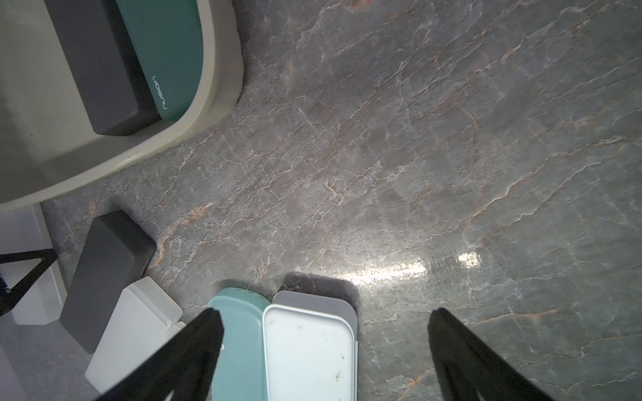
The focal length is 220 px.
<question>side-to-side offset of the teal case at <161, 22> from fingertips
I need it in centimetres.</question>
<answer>left 13.0</answer>
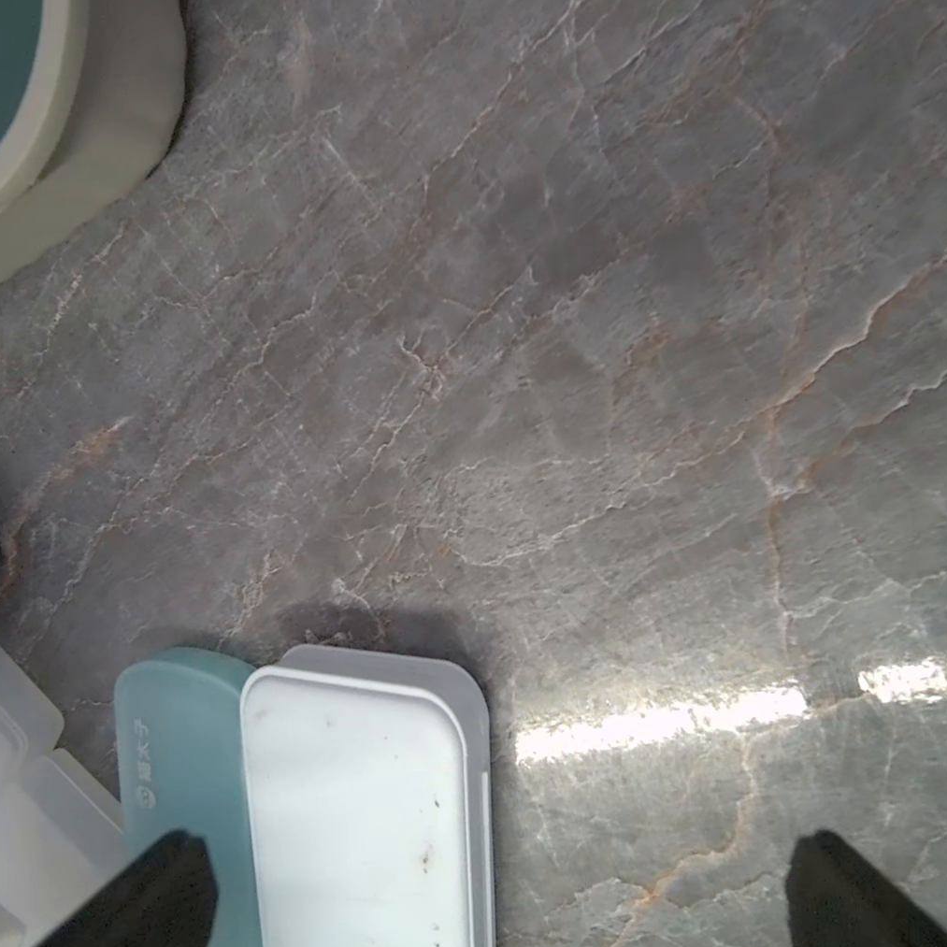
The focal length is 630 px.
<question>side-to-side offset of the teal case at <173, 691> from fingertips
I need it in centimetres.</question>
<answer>left 12.7</answer>
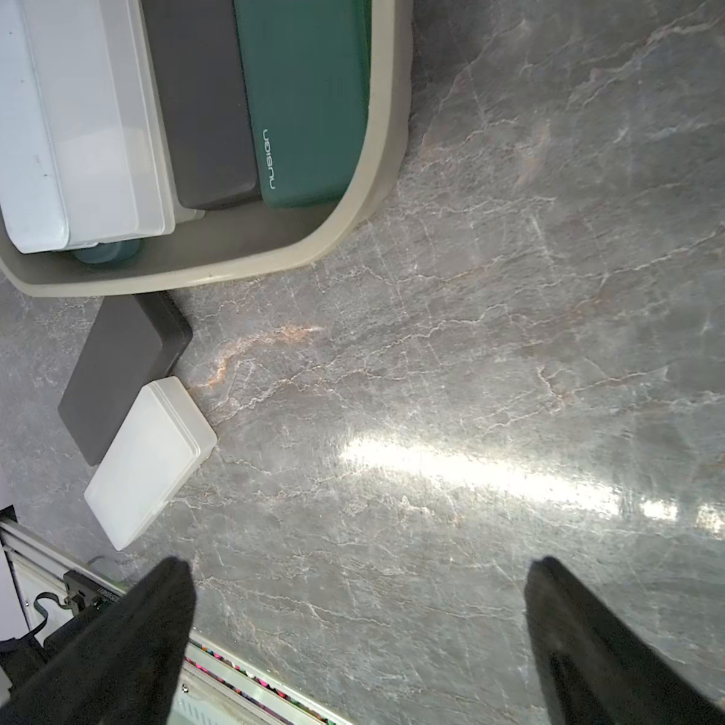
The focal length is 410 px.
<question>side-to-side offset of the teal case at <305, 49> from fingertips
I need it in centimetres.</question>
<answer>left 2.3</answer>
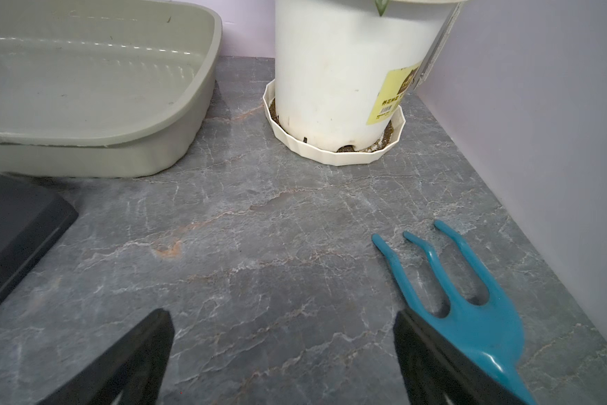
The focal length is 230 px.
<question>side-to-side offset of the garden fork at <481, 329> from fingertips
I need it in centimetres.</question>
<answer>right 12.8</answer>
